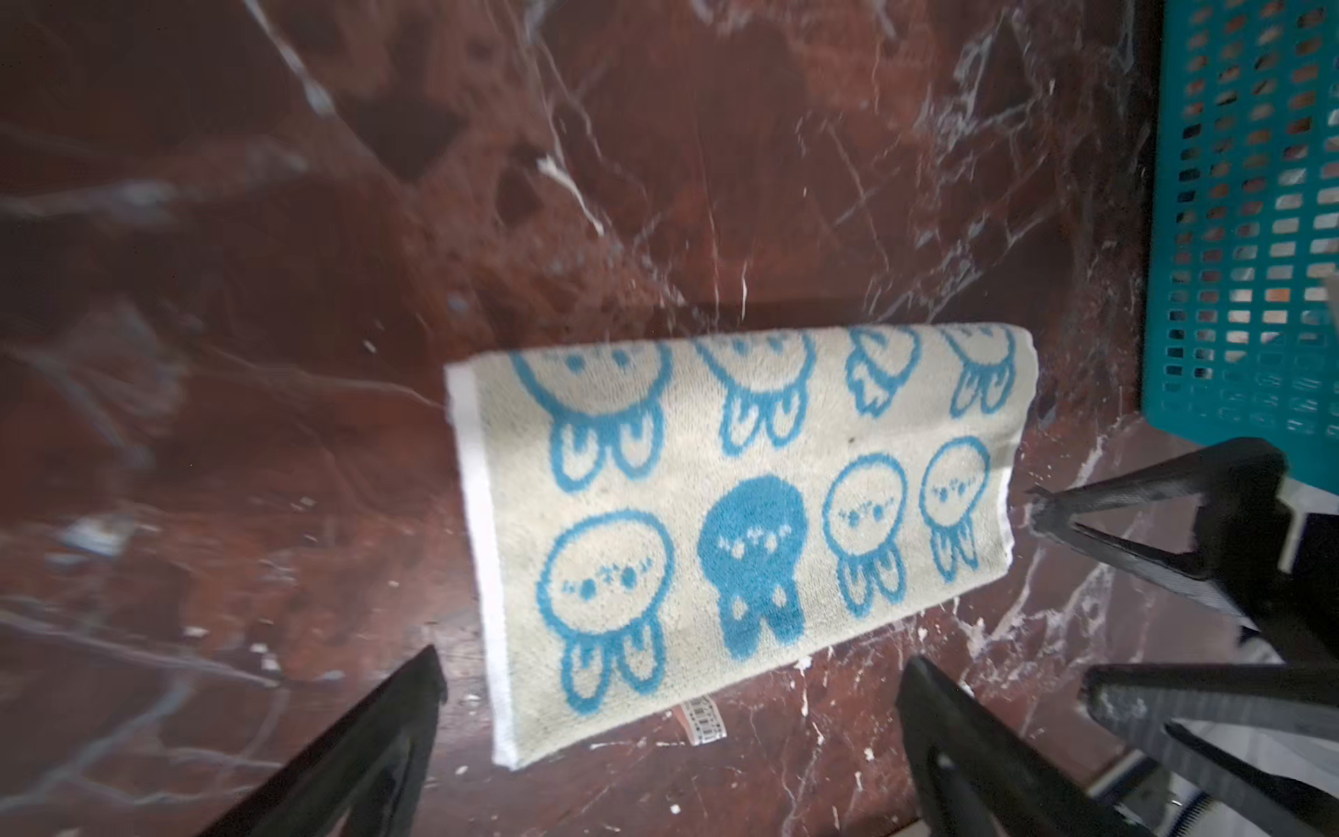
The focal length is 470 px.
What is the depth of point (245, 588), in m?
0.134
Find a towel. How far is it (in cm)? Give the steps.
Location: (727, 498)
Edge pixels: (736, 334), (779, 664)
Size in pixels = sqrt((779 - 736)^2 + (664 - 334)^2) = 333 px
Physical size ≈ 12.5 cm
Depth = focal length * physical size / size in pixels = 470 * 12.5 / 333 = 17.6 cm
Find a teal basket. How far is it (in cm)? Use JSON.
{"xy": [1220, 396], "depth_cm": 27.3}
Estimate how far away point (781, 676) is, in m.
0.223
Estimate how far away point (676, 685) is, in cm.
17.4
